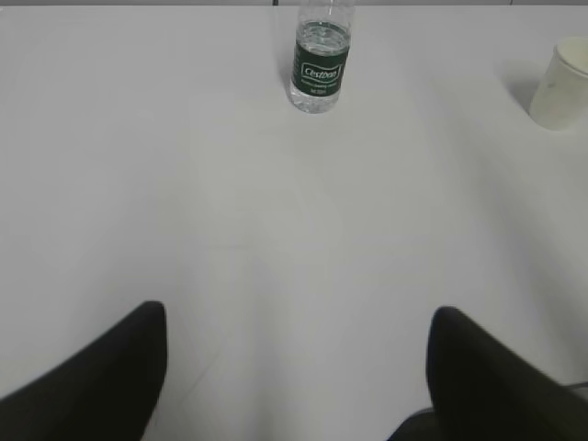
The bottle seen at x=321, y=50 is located 15.2 inches from the end effector's fingertips.
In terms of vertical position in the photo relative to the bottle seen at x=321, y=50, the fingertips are further down.
